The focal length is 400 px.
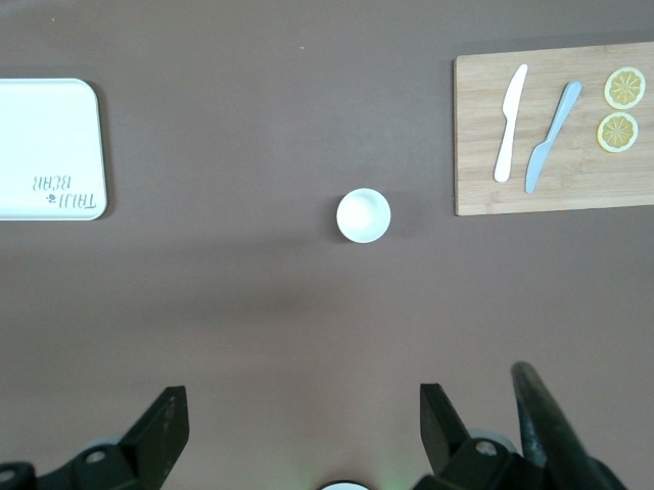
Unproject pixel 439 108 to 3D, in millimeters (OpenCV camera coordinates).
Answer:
(171, -214, 610)

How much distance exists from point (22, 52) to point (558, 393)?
1042mm

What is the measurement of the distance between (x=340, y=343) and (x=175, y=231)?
0.335 m

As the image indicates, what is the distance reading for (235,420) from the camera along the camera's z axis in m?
0.707

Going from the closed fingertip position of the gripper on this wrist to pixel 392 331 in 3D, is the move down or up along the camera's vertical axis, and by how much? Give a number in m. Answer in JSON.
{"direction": "down", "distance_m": 0.084}

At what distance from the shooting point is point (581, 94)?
1.936 feet

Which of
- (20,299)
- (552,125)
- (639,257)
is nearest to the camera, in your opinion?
(552,125)

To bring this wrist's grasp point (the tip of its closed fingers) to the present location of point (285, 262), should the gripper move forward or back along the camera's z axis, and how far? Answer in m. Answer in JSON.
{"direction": "forward", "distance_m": 0.493}

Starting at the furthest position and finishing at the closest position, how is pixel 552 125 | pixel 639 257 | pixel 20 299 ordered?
pixel 20 299 → pixel 639 257 → pixel 552 125

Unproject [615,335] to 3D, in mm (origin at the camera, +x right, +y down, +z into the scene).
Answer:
(484, 150, 662)

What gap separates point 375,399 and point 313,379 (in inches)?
4.55

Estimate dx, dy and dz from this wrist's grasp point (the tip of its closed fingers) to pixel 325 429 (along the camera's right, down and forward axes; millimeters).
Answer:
(4, 267, 541)

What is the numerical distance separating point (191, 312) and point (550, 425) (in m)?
0.643

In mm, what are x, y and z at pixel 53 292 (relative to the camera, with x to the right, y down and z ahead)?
(-476, 79, 676)

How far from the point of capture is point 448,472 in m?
0.095

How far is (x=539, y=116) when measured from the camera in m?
0.596

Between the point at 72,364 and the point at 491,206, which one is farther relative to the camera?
the point at 72,364

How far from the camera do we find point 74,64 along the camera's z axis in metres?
0.612

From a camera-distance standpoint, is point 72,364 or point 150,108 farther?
point 72,364

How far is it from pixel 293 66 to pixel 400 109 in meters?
0.176

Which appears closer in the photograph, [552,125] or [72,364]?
[552,125]

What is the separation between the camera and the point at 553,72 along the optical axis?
1.921 feet

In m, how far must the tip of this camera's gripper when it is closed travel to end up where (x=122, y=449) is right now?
0.071

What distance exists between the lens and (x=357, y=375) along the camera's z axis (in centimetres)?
68.6

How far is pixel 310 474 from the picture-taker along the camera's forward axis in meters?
0.721

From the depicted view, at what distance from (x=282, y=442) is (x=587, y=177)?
26.74 inches

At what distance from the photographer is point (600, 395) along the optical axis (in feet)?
2.232
